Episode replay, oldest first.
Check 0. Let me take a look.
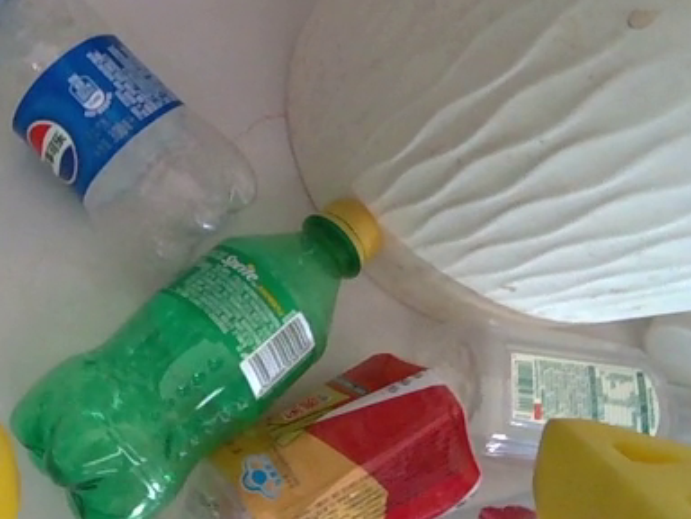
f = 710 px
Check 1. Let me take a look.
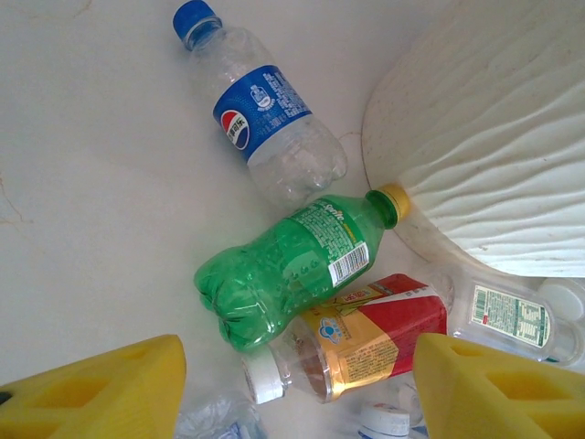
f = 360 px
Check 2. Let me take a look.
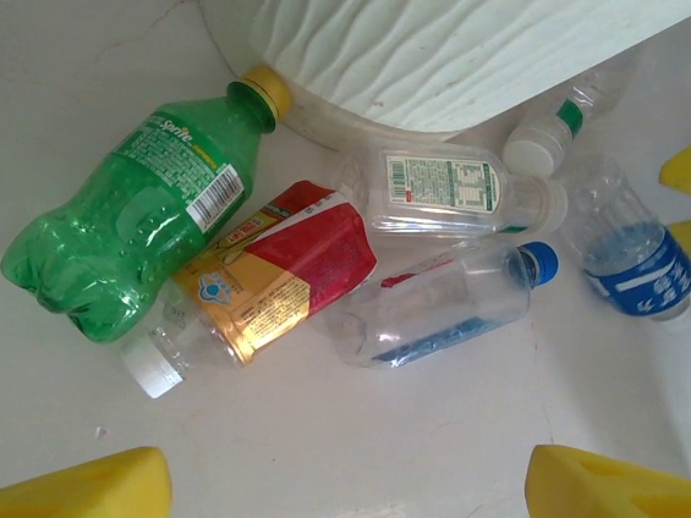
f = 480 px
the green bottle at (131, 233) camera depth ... 8.1 in
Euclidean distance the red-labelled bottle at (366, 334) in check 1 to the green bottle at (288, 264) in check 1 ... 2.5 in
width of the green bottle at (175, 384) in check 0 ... 2.2 in
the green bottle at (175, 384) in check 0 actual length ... 6.0 in
